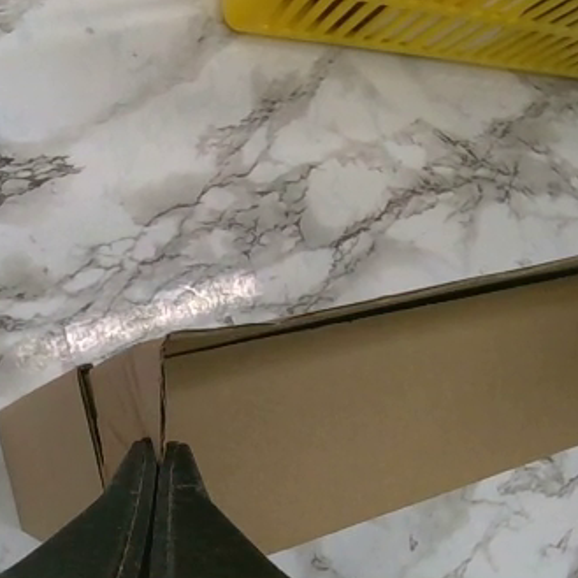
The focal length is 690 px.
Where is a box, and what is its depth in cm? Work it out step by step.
Position in the image: (331, 419)
Opposite edges: (368, 303), (406, 505)
Apparent span = √((406 − 368)² + (505 − 303)²) = 206 px
Actual span ≈ 6.4 cm
Depth = focal length × actual span ÷ apparent span = 690 × 6.4 ÷ 206 = 21.4 cm
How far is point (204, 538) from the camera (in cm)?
9.2
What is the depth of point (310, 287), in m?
0.42
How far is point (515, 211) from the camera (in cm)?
49.6
